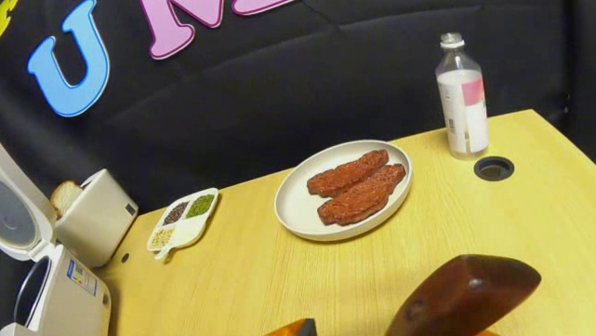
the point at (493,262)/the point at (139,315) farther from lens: The point at (139,315)
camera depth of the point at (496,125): 405 mm
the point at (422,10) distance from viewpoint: 470 mm
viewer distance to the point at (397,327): 77 mm
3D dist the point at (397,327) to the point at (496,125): 459 mm
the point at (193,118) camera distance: 638 mm
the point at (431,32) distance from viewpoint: 491 mm
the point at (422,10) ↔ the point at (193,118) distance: 535 mm
